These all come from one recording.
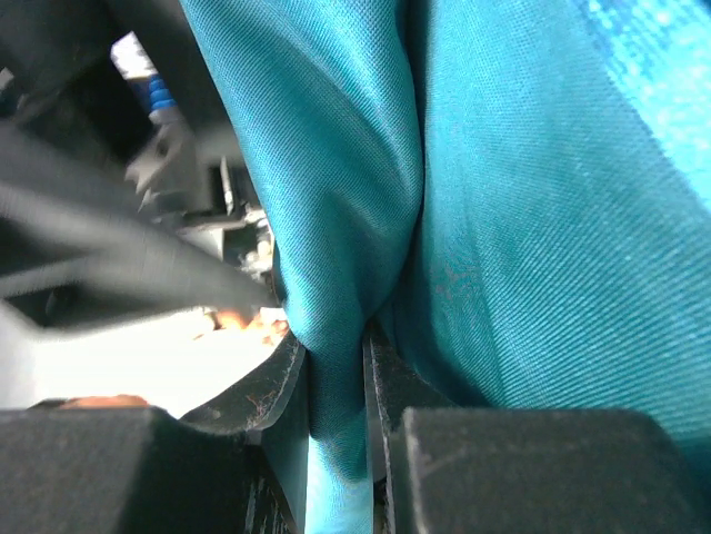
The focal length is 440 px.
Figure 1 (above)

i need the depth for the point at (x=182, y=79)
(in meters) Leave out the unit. 0.158
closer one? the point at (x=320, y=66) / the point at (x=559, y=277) point at (x=559, y=277)
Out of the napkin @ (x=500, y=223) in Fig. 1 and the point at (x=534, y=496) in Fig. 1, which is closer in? point at (x=534, y=496) in Fig. 1
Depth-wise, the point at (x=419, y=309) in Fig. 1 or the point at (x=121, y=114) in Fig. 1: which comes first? point at (x=419, y=309) in Fig. 1
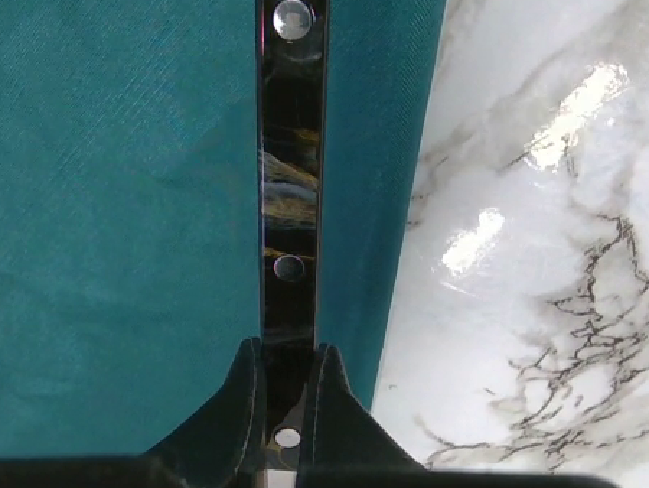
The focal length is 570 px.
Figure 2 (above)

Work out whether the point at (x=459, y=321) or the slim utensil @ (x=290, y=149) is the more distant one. point at (x=459, y=321)
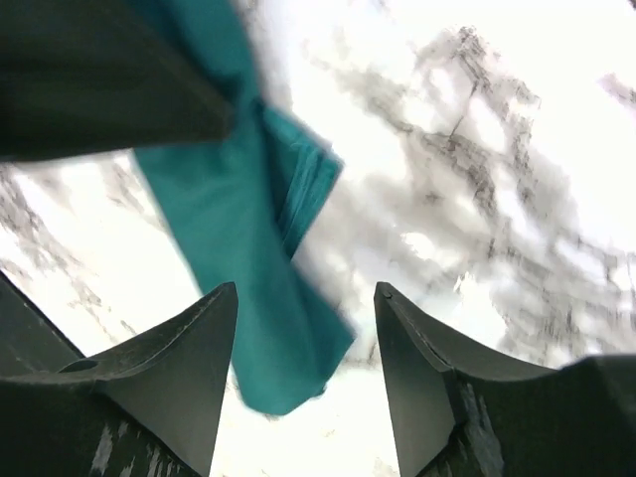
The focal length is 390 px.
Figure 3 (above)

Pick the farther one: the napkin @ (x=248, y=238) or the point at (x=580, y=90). napkin @ (x=248, y=238)
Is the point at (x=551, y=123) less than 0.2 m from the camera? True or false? True
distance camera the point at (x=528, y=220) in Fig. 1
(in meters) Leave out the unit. 0.082
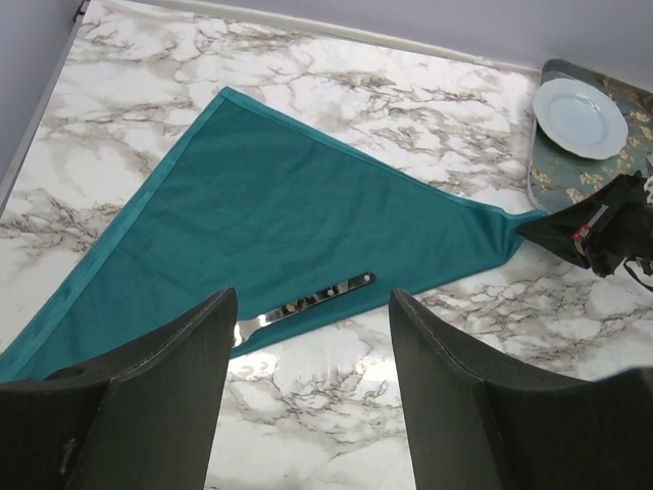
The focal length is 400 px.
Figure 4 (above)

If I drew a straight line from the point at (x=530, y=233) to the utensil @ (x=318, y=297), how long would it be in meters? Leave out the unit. 0.263
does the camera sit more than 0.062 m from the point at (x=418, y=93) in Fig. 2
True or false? True
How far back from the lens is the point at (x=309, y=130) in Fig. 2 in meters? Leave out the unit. 0.103
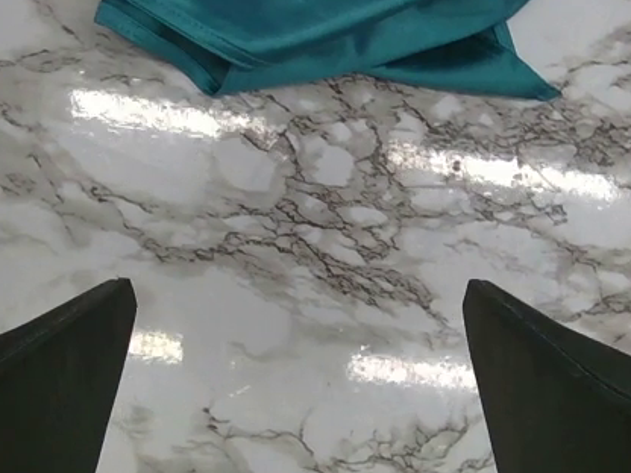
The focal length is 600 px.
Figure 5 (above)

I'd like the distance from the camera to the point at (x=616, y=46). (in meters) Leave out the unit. 0.322
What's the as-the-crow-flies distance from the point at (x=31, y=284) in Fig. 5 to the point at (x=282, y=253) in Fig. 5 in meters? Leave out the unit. 0.127
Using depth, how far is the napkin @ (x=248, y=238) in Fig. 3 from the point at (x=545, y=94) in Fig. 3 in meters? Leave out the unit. 0.128
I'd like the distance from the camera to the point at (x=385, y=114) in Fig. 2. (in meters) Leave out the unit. 0.141
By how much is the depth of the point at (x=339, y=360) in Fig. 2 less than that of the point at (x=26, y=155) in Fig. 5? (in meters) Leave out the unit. 0.161
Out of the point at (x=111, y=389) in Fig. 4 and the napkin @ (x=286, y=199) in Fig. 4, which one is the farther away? napkin @ (x=286, y=199) in Fig. 4
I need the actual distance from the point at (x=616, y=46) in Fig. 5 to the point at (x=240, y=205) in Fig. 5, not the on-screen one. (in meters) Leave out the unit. 0.225
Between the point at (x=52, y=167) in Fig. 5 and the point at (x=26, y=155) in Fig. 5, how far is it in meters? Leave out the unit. 0.013
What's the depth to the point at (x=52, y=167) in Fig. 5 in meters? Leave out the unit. 0.291
